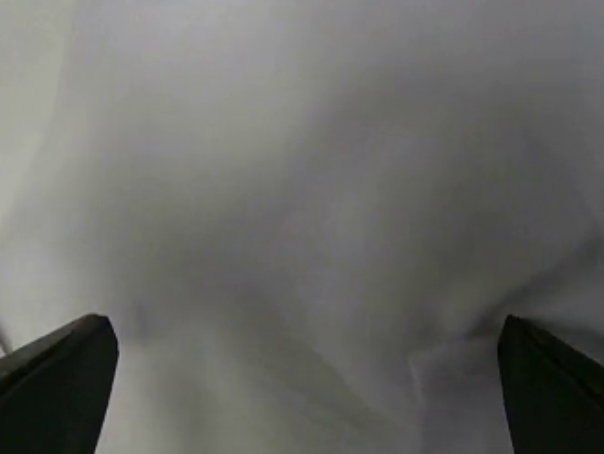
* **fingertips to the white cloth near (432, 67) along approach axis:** 36 millimetres.
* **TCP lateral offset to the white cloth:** Right by 25 millimetres.
